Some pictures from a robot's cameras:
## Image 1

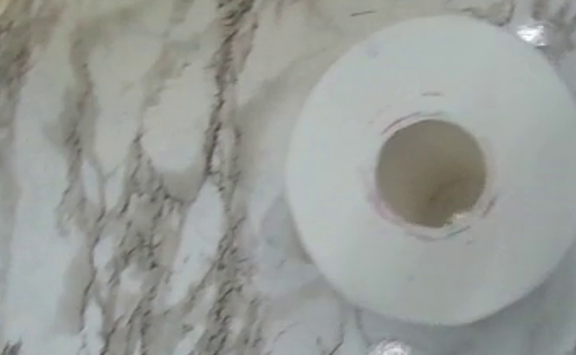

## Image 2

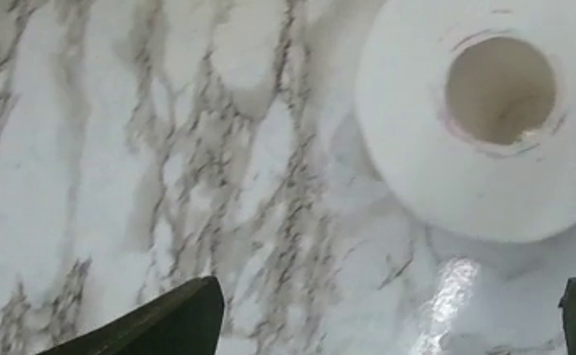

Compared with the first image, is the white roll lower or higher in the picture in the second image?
higher

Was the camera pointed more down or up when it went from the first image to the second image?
down

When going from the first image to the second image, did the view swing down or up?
down

